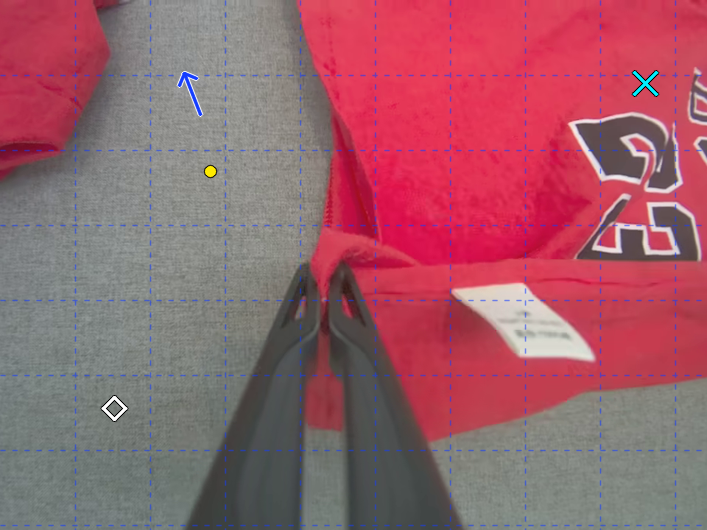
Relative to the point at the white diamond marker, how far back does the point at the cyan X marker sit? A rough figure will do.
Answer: 6 cm.
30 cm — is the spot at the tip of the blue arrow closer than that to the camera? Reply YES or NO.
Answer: YES.
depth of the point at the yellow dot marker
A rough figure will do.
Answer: 17 cm.
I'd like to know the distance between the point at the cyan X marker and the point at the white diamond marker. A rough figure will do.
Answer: 32 cm.
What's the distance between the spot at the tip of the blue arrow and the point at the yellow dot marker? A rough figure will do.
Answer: 6 cm.
